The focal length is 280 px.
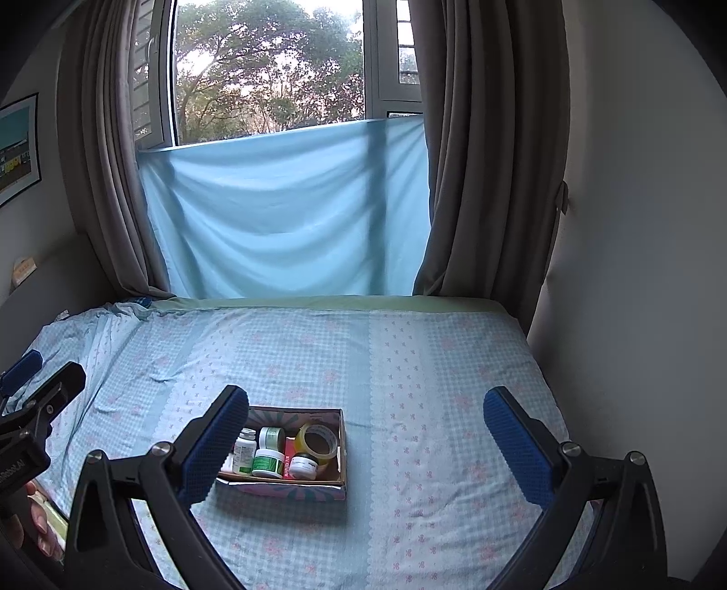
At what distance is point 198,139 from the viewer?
0.795 metres

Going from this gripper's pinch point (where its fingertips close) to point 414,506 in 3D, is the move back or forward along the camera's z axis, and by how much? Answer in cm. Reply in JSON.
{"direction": "forward", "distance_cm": 27.5}

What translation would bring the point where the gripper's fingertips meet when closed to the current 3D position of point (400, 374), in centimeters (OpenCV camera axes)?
(8.6, 12.3, 52.2)

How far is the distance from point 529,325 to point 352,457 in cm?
80.5

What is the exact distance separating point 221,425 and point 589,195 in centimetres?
89.1

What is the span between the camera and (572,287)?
2.207 feet

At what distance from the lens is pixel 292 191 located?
89.2cm

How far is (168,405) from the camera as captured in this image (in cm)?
55.2

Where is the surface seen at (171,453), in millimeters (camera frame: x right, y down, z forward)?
(-60, 46, 63)

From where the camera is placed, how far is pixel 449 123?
629 mm

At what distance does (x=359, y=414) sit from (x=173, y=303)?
2.680 feet

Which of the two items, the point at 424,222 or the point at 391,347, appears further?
the point at 424,222

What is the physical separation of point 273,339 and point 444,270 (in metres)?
0.575

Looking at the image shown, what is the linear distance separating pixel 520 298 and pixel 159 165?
1.504 m

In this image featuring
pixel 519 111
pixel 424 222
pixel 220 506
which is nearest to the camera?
pixel 220 506

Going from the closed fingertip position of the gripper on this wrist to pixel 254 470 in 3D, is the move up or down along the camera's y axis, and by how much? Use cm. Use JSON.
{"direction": "down", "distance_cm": 25.7}

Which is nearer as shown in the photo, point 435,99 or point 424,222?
point 435,99

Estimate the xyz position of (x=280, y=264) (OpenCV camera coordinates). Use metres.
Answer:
(-0.324, -0.167, 1.040)

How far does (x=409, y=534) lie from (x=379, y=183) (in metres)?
0.972

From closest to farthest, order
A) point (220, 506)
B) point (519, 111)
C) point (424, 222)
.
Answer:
point (220, 506) < point (519, 111) < point (424, 222)

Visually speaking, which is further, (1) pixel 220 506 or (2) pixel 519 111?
(2) pixel 519 111

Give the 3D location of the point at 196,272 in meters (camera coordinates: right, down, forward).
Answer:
(-0.739, -0.156, 1.064)

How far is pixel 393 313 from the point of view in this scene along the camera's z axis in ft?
2.692

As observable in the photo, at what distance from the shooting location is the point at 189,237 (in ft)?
3.204

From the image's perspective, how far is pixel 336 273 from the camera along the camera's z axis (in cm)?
106.3

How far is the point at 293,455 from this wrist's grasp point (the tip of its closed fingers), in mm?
436

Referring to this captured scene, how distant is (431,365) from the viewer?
0.666m
